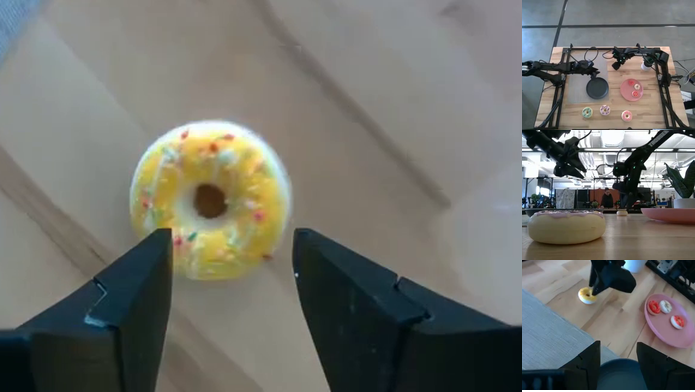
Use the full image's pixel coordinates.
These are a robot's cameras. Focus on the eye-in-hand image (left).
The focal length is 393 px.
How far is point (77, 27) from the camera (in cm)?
13.5
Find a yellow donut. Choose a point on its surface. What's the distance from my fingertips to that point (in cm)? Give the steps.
Where the fingertips would meet: pixel (242, 251), depth ~ 10.9 cm
Yellow donut: pixel (210, 199), depth ~ 12.5 cm
Ahead = object depth - fingertip depth = 12.5 - 10.9 = 1.6 cm
Right of the fingertips ~ -0.8 cm
Down from the fingertips ~ -1.4 cm
Total distance = sqrt(ahead**2 + right**2 + down**2) = sqrt(1.6**2 + (-0.8)**2 + (-1.4)**2) = 2.3 cm
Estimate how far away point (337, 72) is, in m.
0.124
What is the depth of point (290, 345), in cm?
13.9
